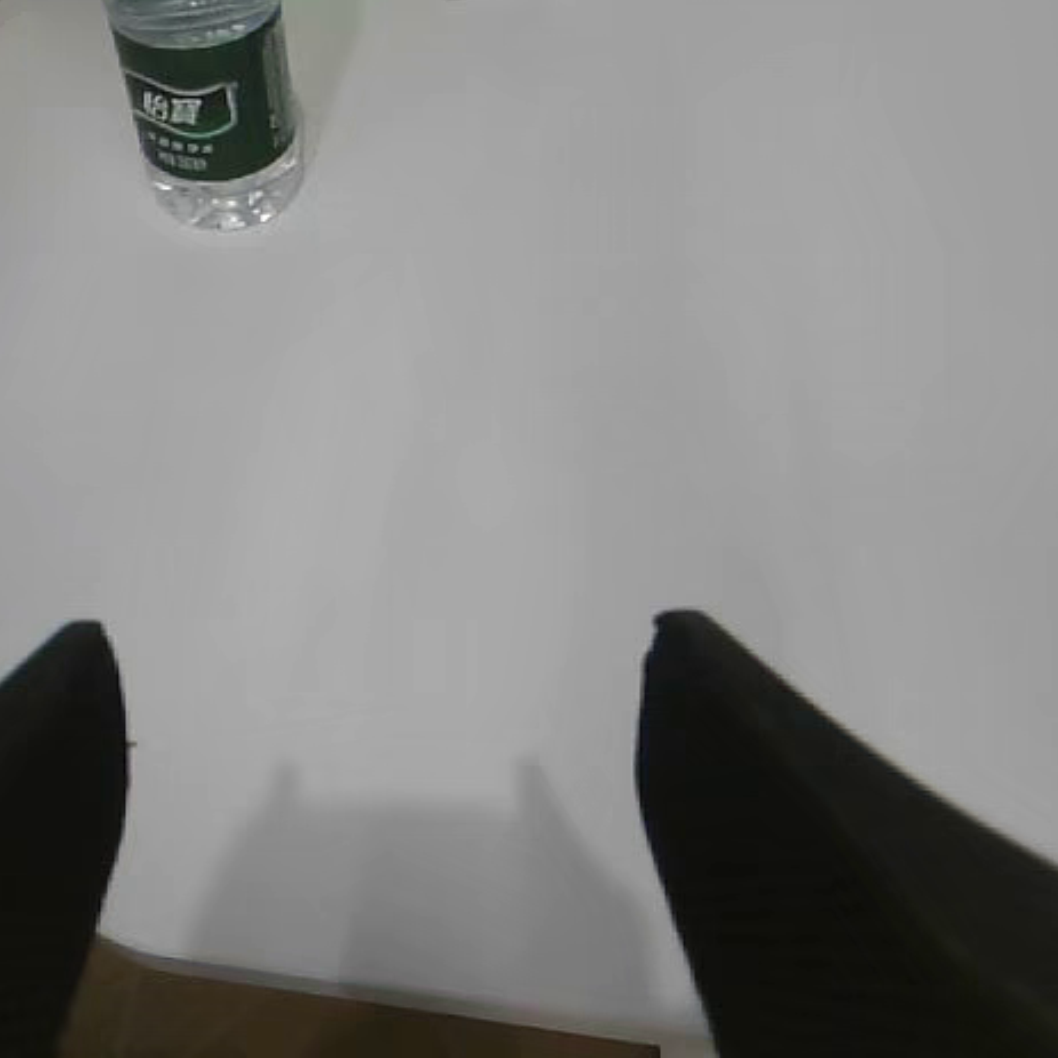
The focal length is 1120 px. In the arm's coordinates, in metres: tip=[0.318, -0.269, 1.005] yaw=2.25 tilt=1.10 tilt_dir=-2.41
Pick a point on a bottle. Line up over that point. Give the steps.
Bottle: pixel (197, 23)
Spot straight below the gripper: (451, 1052)
Error right in the image ≈ -0.062 m
Error up in the image ≈ 0.276 m
Image right, in the arm's axes = (cos(yaw), sin(yaw)) = (cos(2.25), sin(2.25)) = (-0.628, 0.778)
Image up, in the arm's axes = (-sin(yaw), cos(yaw)) = (-0.778, -0.628)
Move = error right · image right + error up · image up = -0.062 · (-0.628, 0.778) + 0.276 · (-0.778, -0.628) = (-0.176, -0.222) m
Goal = tip + move = (0.318, -0.269) + (-0.176, -0.222) = (0.142, -0.491) m
Length of the move = √((-0.176)² + (-0.222)²) = 0.283 m
Already lined up (within 0.02 m)? 0.283 ≥ 0.02, so no
